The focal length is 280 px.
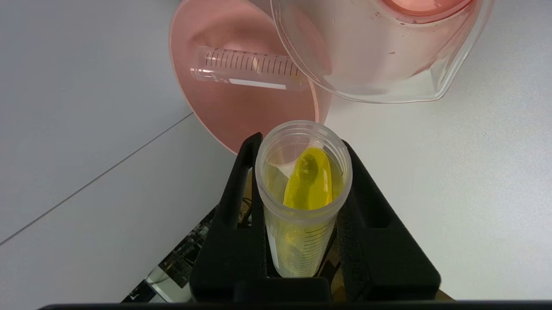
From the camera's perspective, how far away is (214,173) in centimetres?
66.0

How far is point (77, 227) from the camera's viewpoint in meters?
0.369

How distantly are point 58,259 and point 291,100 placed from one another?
0.379 metres

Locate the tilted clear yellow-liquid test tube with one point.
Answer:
(303, 198)

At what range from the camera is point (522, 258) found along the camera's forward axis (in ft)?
0.819

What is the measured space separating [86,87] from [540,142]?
1.235ft

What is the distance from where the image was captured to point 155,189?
479 mm

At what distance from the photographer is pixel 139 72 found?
1.022ft

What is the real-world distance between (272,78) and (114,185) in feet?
0.944

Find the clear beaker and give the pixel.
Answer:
(379, 64)

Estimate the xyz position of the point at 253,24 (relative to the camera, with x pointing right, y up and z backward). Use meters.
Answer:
(-0.018, 0.114, -0.247)

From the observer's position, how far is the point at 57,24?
0.216 m

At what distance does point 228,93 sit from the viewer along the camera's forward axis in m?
0.290

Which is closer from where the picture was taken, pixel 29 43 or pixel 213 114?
pixel 29 43

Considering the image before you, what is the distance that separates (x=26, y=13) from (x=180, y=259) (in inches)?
107.90

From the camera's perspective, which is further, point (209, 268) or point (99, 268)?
point (99, 268)

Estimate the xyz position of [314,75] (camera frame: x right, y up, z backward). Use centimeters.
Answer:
(2.0, 3.7, -13.2)

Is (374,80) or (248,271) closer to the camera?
(248,271)

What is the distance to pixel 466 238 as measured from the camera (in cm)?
27.3
